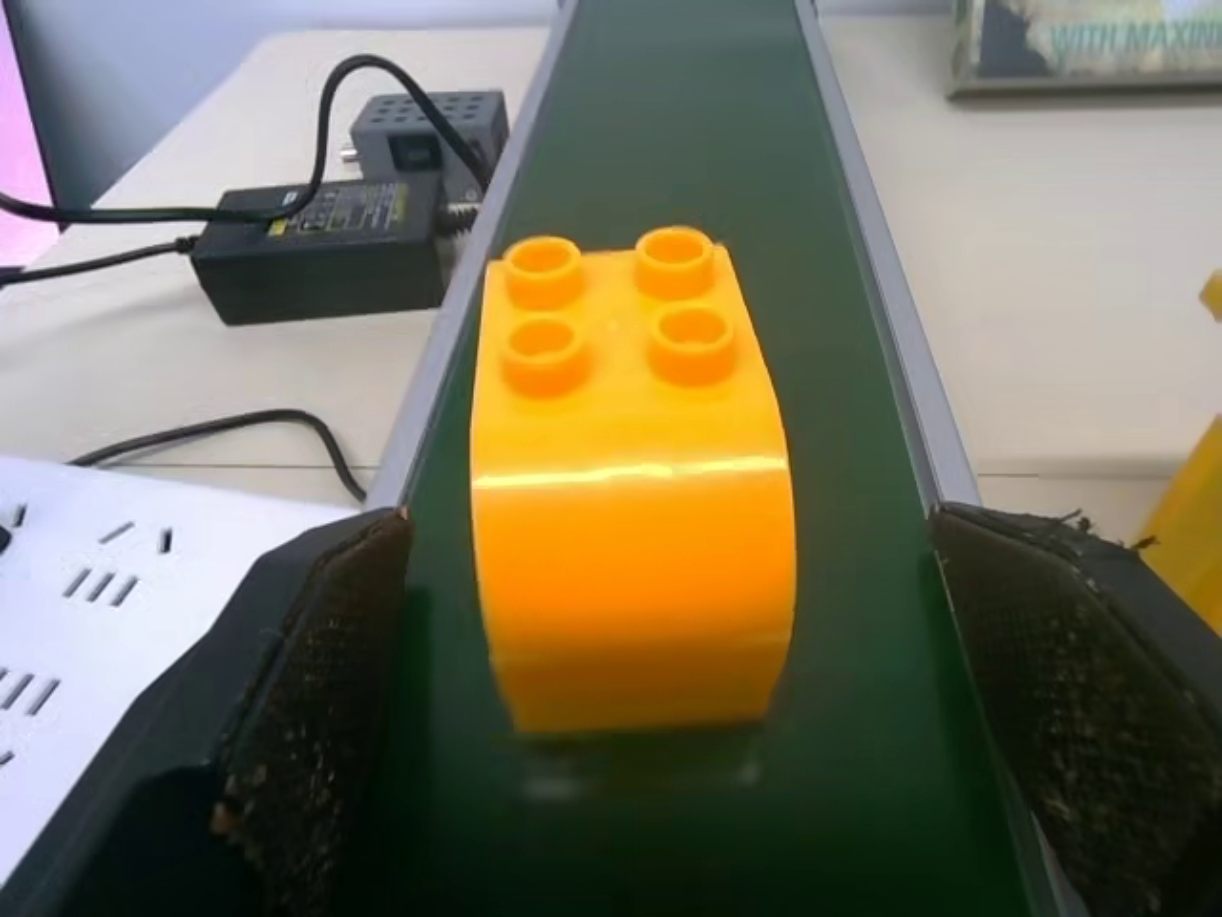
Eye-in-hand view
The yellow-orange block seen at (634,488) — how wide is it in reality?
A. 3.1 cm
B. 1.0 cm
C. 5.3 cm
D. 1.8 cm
A
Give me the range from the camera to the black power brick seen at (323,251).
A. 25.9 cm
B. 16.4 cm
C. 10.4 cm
A
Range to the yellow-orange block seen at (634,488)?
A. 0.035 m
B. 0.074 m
B
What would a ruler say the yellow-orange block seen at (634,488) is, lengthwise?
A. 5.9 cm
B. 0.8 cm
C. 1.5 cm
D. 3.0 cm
A
